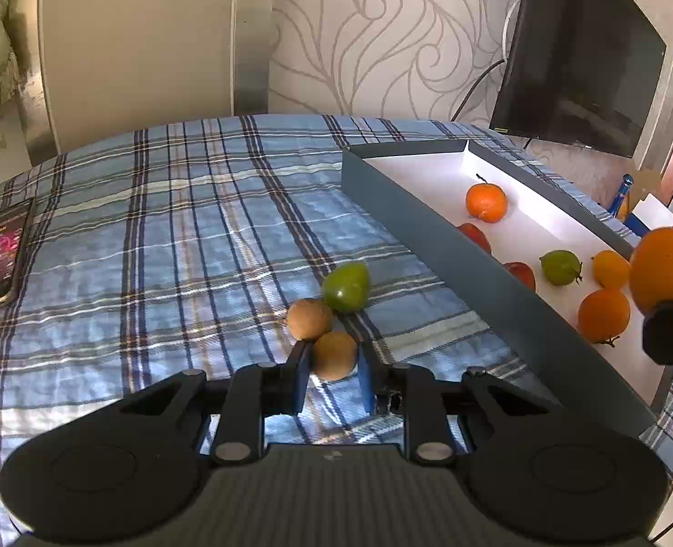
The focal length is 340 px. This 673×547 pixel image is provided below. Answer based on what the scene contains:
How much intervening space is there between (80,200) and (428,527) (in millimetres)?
356

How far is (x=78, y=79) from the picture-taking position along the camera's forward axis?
0.307m

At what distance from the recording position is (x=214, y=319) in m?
0.182

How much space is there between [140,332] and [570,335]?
8.98 inches

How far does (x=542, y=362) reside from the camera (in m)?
0.159

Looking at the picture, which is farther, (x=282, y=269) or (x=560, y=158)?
(x=560, y=158)

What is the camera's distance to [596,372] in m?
0.126

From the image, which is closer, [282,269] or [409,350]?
[409,350]

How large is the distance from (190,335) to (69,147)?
429mm

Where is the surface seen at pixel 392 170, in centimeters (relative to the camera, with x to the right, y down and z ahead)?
(5.4, -9.8, 31.3)

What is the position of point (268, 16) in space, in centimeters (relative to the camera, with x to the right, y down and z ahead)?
(-9.0, -34.3, 35.4)

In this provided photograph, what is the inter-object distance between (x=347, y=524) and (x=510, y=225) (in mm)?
305

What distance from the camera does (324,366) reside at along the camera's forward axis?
0.492ft

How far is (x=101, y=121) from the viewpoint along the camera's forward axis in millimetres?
366

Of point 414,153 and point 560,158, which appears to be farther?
point 560,158

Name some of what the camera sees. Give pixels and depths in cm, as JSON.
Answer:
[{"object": "stemmed mandarin", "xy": [485, 202], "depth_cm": 26.9}, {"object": "brown kiwi", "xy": [310, 319], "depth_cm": 16.6}, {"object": "dark monitor", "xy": [577, 70], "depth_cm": 55.1}, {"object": "table", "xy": [152, 212], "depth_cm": 25.1}, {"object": "small green fruit", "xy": [561, 267], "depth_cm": 21.4}, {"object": "shallow grey box", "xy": [426, 239], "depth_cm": 22.2}]

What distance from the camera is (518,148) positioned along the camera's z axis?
1.575 feet

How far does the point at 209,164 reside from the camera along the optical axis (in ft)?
1.037
